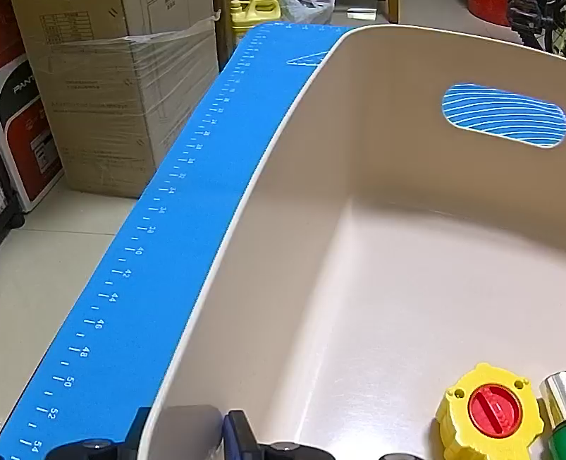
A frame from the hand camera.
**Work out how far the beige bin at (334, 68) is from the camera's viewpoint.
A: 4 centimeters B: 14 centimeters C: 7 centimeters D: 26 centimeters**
D

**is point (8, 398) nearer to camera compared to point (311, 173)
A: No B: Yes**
A

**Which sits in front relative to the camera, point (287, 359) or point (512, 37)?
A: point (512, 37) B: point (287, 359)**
B

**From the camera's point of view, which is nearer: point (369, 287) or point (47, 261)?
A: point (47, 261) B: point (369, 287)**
B

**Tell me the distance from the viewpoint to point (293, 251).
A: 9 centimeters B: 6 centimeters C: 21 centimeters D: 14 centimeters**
C

